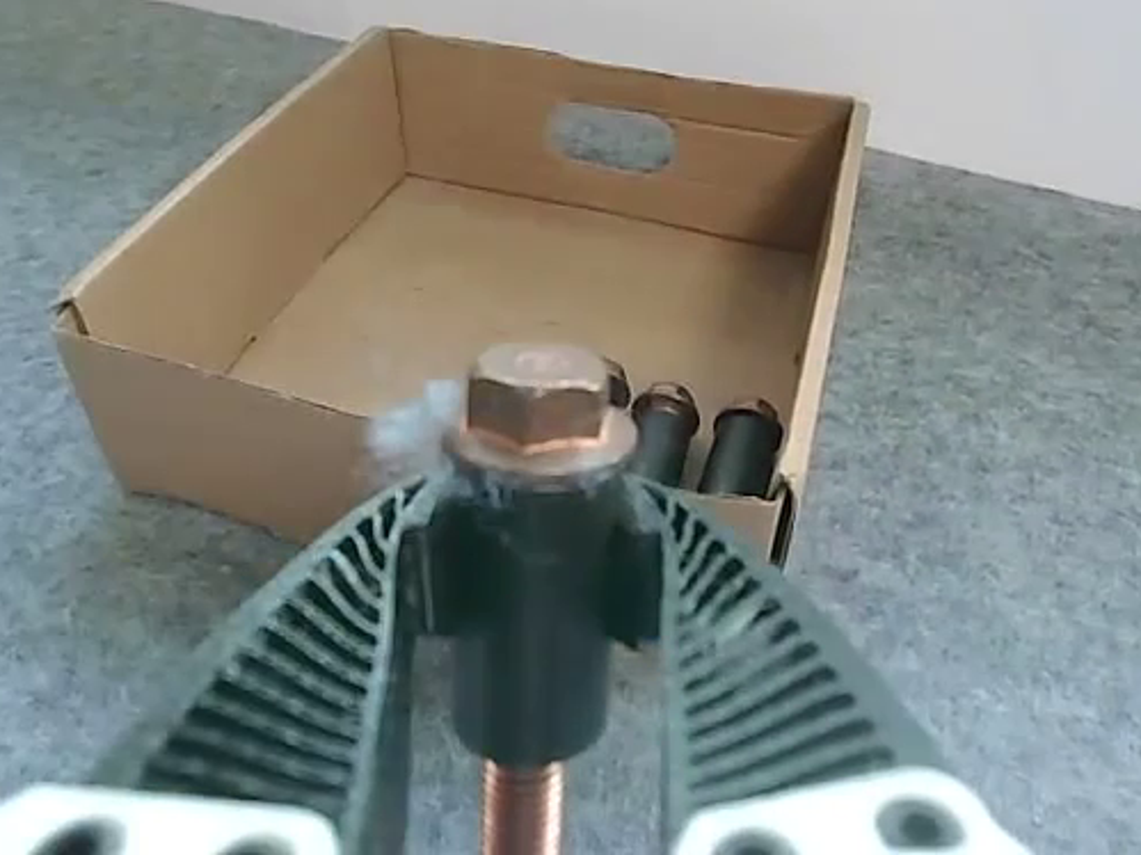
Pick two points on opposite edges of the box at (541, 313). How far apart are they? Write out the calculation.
Physical size ≈ 18.9 cm
Opposite edges: (107, 247), (826, 357)
Size in pixels = √((826 - 107)² + (357 - 247)²) = 727 px
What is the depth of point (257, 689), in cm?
8.5
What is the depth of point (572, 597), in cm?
11.0
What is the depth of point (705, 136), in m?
0.368
